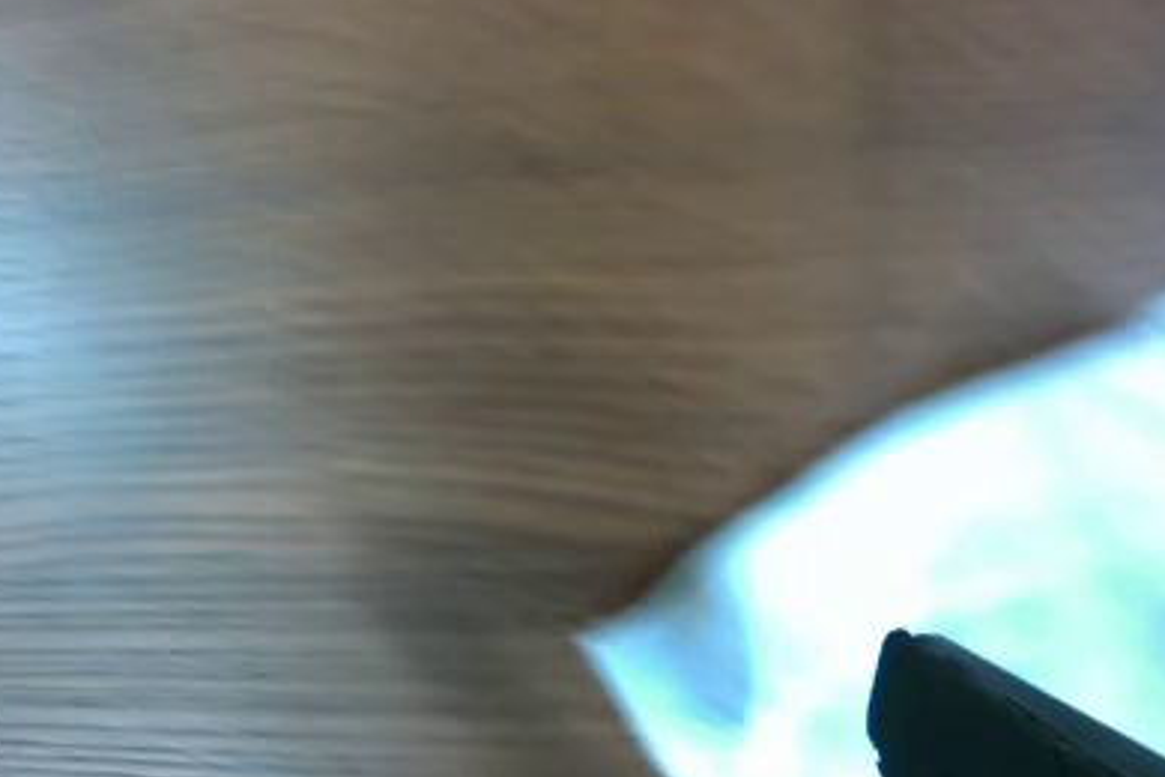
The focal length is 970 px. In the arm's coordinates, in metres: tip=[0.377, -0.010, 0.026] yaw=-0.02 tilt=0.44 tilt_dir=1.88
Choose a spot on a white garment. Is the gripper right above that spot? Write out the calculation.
White garment: at (1124, 518)
Going straight down, the gripper lands at: (491, 570)
Gap right in the picture ≈ 0.080 m
Gap up in the picture ≈ 0.011 m
Picture right, in the arm's axes = (cos(yaw), sin(yaw)) = (cos(-0.02), sin(-0.02)) = (1.000, -0.020)
Picture up, in the arm's axes = (-sin(yaw), cos(yaw)) = (0.020, 1.000)
Move = gap right * picture right + gap up * picture up = 0.080 * (1.000, -0.020) + 0.011 * (0.020, 1.000) = (0.080, 0.009) m
Goal = tip + move = (0.377, -0.010) + (0.080, 0.009) = (0.457, -0.001) m
Length of the move = sqrt(0.080^2 + 0.009^2) = 0.081 m
Lined up (within 0.02 m)? 0.081 >= 0.02, so no
